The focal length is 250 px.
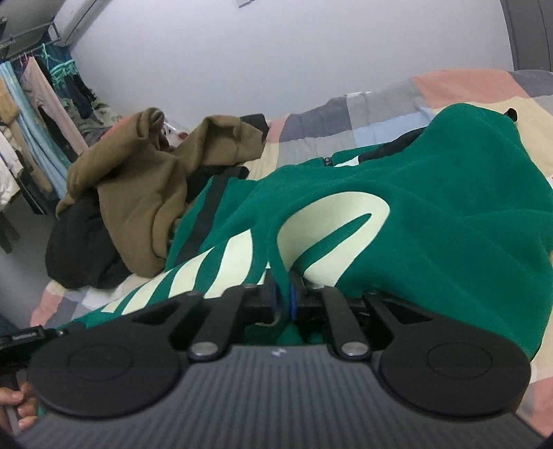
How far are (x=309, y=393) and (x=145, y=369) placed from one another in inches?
1.42

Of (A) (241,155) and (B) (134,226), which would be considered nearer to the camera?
(B) (134,226)

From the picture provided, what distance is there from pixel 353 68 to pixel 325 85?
20.1cm

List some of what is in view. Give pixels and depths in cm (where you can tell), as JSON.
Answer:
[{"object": "brown garment", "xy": [138, 183], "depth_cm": 42.1}, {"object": "green sweatshirt", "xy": [432, 214]}]

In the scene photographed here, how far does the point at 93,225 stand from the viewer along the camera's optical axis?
421 millimetres

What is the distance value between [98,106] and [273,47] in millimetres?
1454

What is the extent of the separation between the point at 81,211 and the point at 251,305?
0.531 metres

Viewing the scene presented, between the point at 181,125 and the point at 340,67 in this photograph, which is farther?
the point at 181,125

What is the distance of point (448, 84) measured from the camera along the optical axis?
1.232 feet

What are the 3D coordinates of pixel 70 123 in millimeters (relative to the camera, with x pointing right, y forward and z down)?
(-1269, 1109, -559)

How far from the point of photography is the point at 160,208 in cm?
40.6

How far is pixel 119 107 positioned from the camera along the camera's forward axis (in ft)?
5.620

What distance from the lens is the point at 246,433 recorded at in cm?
3.2

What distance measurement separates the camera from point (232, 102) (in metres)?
1.558

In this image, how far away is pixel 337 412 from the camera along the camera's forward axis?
37mm

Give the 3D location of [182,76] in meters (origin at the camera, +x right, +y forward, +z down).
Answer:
(-0.655, 1.485, -0.947)

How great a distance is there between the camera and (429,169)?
0.654 ft

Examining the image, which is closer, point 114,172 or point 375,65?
point 114,172
